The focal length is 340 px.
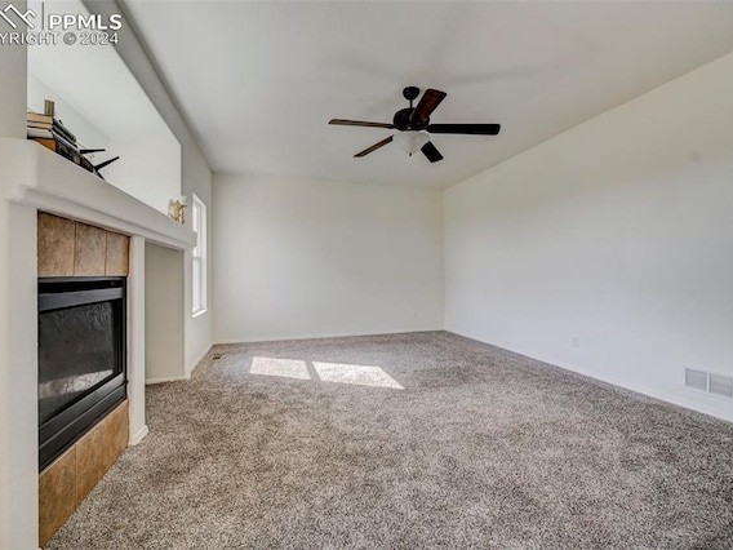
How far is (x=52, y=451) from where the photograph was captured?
1.40 m

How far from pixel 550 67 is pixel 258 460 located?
335cm

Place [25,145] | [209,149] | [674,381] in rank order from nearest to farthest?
[25,145]
[674,381]
[209,149]

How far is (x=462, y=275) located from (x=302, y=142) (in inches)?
132

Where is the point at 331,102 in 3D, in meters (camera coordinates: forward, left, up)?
(3.10, 0.32, 1.55)

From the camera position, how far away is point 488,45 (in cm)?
232

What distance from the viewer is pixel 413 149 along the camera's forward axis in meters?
2.95

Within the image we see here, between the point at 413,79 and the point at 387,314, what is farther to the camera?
the point at 387,314

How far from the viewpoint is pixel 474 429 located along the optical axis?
231cm

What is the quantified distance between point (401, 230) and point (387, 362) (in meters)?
2.77

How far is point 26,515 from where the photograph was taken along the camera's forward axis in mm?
1153

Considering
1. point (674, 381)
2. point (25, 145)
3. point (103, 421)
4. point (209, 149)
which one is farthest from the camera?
point (209, 149)

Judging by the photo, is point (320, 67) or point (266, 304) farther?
point (266, 304)

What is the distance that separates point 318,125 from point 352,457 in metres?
3.09

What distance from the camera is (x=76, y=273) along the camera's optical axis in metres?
1.54

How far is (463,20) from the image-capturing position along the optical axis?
2.09 m

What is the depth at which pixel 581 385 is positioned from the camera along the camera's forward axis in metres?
3.20

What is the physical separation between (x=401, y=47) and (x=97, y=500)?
3.07m

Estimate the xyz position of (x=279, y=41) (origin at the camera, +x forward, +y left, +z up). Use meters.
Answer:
(2.30, 0.58, 1.56)

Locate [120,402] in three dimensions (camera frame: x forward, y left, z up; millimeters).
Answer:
(2016, 1424, -738)

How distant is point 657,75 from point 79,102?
174 inches

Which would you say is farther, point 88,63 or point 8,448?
point 88,63

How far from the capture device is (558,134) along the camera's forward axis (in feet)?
12.6
